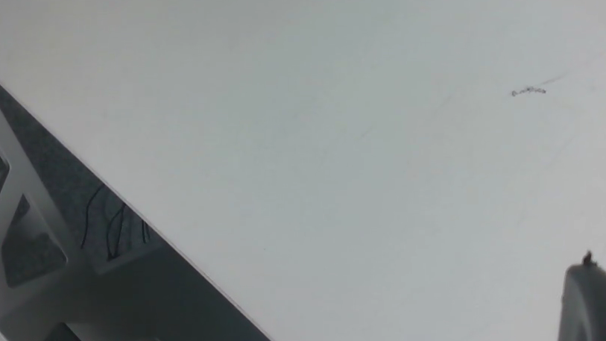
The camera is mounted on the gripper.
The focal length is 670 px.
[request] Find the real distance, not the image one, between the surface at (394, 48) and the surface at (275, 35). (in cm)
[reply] The 3D distance between the surface at (394, 48) and the surface at (275, 35) comes to 6.9 centimetres.
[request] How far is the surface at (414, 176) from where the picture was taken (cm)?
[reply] The estimated depth of the surface at (414, 176) from the camera is 34.5 centimetres.
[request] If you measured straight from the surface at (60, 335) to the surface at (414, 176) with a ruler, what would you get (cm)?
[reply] The Euclidean distance from the surface at (60, 335) to the surface at (414, 176) measures 22.3 centimetres.
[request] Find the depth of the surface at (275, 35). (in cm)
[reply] The depth of the surface at (275, 35) is 38.0 centimetres.
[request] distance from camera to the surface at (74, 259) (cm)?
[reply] From where the picture was taken, the surface at (74, 259) is about 60.8 centimetres away.
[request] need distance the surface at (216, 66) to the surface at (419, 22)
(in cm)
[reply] distance from the surface at (216, 66) to the surface at (419, 22) is roughly 11.8 centimetres
